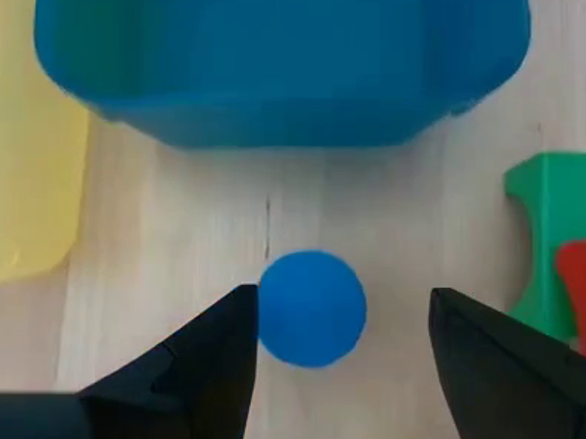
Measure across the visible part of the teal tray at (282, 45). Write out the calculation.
Physical size ≈ 12.4 cm
Edge pixels: (37, 51), (527, 51)
Size in the image = 527 − 37 = 490 px
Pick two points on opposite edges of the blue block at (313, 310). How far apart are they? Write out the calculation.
Physical size ≈ 2.8 cm
Edge pixels: (313, 249), (313, 368)
Size in the image = 368 − 249 = 119 px
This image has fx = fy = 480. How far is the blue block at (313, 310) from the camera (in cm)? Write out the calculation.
Depth = focal length × physical size ÷ size in the image = 480 × 2.8 ÷ 119 = 11.3 cm
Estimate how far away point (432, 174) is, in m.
0.184
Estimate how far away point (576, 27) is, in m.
0.190
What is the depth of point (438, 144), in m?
0.185
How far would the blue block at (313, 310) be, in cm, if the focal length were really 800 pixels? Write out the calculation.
Depth = focal length × physical size ÷ size in the image = 800 × 2.8 ÷ 119 = 18.8 cm
